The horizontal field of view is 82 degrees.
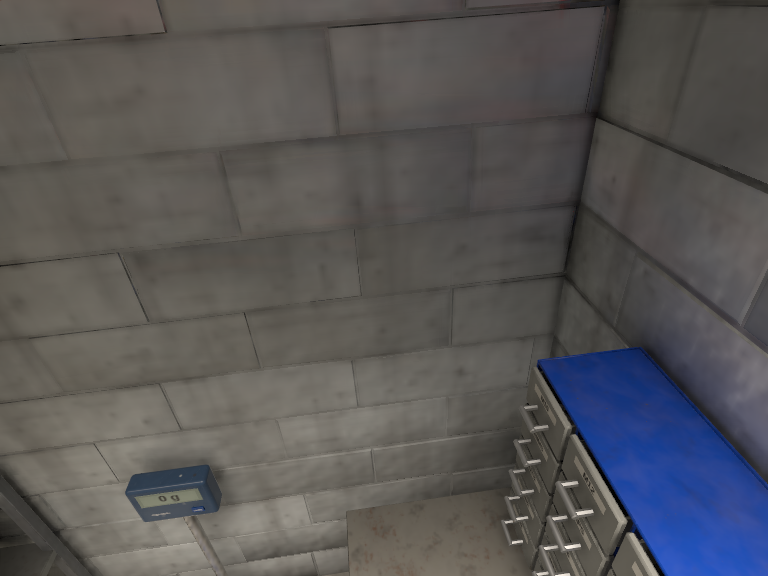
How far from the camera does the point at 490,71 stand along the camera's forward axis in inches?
32.20

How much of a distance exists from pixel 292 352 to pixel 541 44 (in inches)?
34.13

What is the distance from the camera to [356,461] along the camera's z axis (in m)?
1.40

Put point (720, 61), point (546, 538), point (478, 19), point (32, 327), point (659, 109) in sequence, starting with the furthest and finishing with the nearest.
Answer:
point (32, 327)
point (546, 538)
point (478, 19)
point (659, 109)
point (720, 61)

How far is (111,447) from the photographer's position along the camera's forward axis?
4.061 ft

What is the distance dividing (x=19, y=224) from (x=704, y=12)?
1.22 m

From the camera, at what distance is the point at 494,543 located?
3.281ft

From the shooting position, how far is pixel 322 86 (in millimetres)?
798

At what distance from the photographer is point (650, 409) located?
695 millimetres

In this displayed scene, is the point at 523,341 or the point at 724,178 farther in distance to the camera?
the point at 523,341

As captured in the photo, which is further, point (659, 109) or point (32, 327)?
point (32, 327)

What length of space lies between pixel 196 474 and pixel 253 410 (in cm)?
24.1

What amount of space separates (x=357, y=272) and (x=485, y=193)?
1.099 ft

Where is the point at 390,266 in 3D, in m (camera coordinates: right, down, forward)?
(0.015, -0.050, 1.024)

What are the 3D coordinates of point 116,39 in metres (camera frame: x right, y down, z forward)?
(-0.442, -0.411, 0.727)

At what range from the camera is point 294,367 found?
1.16 metres

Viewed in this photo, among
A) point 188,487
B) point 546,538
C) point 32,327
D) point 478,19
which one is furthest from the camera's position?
point 188,487

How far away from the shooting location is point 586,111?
0.88 meters

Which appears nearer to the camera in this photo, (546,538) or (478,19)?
(478,19)

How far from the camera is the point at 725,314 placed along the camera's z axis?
631mm

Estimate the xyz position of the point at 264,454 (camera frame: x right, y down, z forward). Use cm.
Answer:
(-36.2, 50.5, 133.3)

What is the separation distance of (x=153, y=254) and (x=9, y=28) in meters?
0.43

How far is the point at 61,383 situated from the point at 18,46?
2.516 ft
